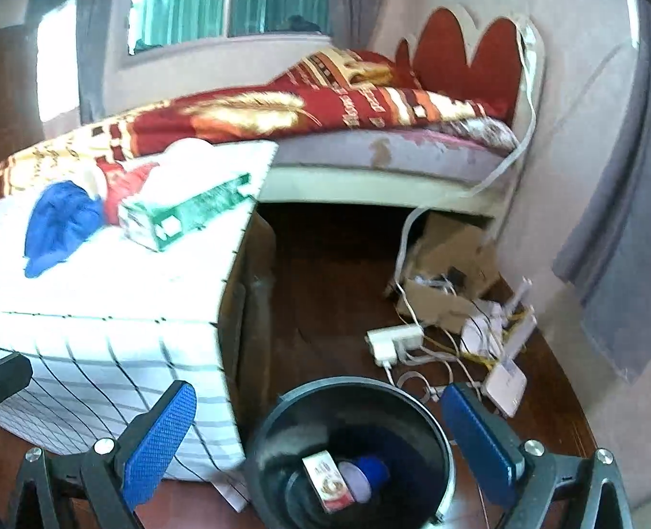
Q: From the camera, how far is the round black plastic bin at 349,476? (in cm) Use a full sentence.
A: The depth of the round black plastic bin at 349,476 is 39.5 centimetres.
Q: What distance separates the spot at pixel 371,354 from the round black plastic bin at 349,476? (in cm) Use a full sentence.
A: A string stretched from the spot at pixel 371,354 to the round black plastic bin at 349,476 would measure 32.5 centimetres.
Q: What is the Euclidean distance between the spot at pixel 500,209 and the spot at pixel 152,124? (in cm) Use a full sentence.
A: As the crow flies, the spot at pixel 500,209 to the spot at pixel 152,124 is 102.4 centimetres.
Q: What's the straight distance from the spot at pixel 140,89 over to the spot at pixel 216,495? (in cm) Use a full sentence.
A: The distance from the spot at pixel 140,89 to the spot at pixel 216,495 is 241.7 centimetres.
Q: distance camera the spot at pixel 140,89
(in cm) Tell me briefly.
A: The spot at pixel 140,89 sits 158.2 centimetres from the camera.
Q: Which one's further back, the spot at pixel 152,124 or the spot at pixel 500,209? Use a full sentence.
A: Between the spot at pixel 152,124 and the spot at pixel 500,209, the one lying at greater depth is the spot at pixel 500,209.
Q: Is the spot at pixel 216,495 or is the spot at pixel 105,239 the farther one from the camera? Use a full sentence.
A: Given the spot at pixel 216,495 and the spot at pixel 105,239, the farther one from the lens is the spot at pixel 216,495.
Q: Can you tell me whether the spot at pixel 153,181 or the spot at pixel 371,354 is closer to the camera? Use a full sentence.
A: Between the spot at pixel 153,181 and the spot at pixel 371,354, the one closer to the camera is the spot at pixel 153,181.
